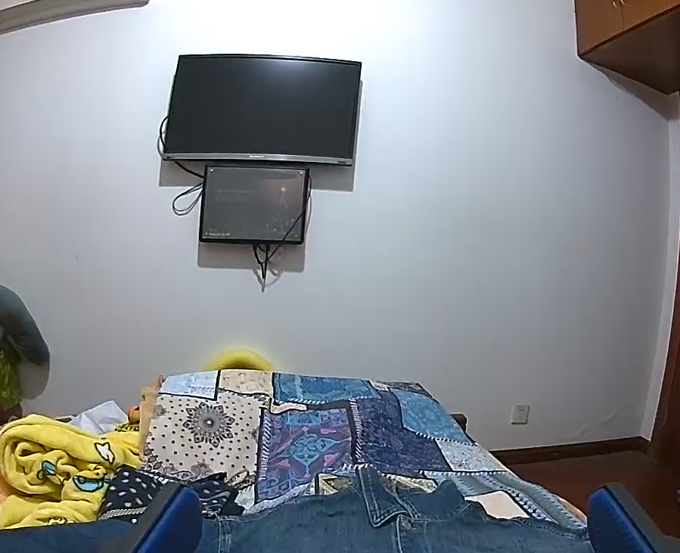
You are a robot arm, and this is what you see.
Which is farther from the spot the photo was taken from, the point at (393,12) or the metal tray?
no metal tray in view
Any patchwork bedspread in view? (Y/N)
Y
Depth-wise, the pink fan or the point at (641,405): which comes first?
no pink fan in view
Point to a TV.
(262,107)
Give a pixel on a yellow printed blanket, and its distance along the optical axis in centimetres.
(54,473), 58 cm
